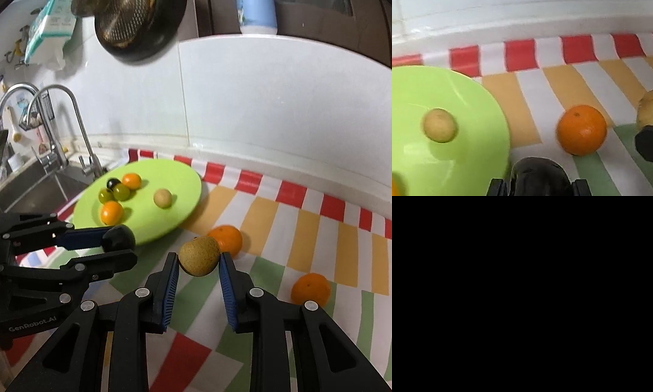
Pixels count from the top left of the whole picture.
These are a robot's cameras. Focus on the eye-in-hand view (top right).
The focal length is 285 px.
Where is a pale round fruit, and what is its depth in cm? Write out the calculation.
Location: (438, 125)
Endpoints: (432, 140), (447, 111)
Size in the image = √((447 − 432)² + (140 − 111)²) = 33 px
True size ≈ 2.6 cm
Distance = focal length × true size ÷ size in the image = 285 × 2.6 ÷ 33 = 22.5 cm
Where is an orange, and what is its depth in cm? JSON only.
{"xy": [582, 129], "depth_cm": 21.5}
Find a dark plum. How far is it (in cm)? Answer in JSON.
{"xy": [538, 194], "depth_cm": 11.0}
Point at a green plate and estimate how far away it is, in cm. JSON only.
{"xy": [449, 88], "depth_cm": 26.2}
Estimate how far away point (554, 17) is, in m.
0.330
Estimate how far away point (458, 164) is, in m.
0.209
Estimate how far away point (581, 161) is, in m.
0.228
